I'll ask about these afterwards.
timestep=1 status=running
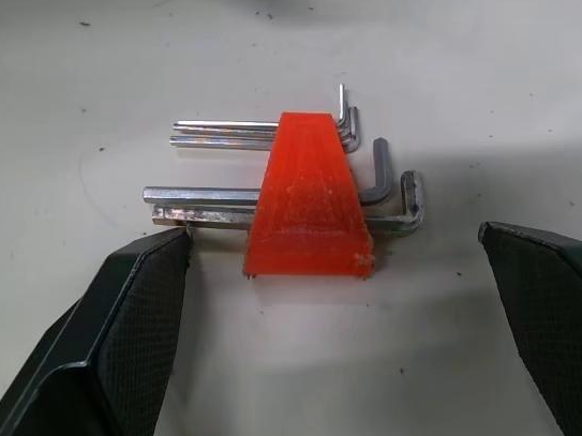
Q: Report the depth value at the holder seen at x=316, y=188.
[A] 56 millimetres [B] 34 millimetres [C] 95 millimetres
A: C
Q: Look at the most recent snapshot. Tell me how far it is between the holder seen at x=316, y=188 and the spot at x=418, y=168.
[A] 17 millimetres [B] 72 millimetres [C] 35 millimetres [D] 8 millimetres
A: C
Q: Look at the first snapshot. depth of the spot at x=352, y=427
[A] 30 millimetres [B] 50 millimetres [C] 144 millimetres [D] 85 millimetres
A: D
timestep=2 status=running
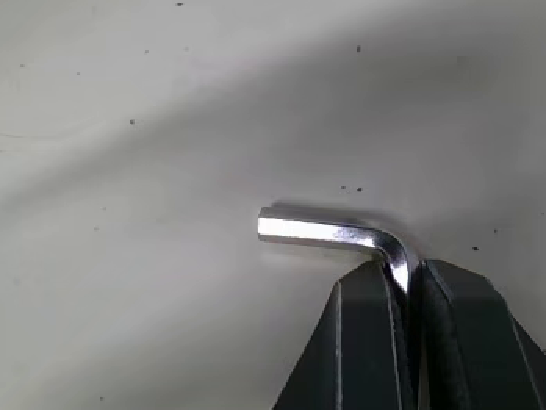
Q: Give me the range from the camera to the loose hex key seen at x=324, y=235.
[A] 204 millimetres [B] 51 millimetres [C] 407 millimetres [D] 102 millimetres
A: D
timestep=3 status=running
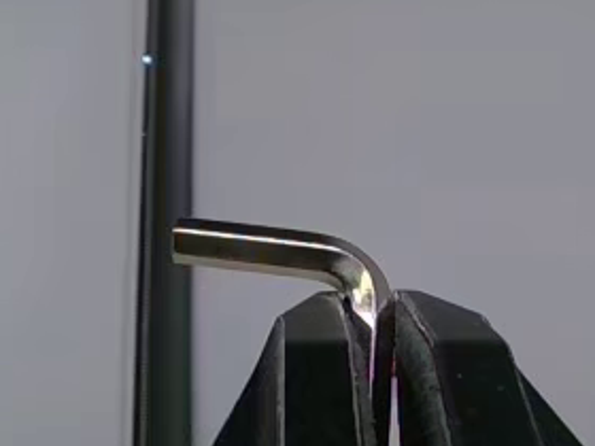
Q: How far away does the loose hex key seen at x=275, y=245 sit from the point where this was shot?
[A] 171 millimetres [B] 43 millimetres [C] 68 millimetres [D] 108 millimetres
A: D
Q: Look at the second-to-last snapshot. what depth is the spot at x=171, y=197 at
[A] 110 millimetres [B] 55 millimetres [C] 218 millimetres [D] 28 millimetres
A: A
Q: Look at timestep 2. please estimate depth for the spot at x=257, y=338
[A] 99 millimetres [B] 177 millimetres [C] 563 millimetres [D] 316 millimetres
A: A
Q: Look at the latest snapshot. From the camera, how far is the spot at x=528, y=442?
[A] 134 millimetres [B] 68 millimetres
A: B
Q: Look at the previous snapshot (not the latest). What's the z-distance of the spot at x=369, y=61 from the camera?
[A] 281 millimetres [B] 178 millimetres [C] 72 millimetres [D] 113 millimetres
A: D
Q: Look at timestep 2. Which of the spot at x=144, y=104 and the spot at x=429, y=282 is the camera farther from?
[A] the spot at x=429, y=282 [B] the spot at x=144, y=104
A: B
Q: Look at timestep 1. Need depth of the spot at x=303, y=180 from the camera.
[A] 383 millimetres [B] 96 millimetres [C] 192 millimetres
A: B
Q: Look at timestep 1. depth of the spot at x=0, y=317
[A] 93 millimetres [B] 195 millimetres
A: A
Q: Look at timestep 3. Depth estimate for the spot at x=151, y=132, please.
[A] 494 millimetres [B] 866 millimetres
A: B
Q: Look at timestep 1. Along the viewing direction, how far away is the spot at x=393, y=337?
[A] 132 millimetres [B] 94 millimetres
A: B
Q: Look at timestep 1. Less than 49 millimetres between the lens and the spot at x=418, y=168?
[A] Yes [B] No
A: B
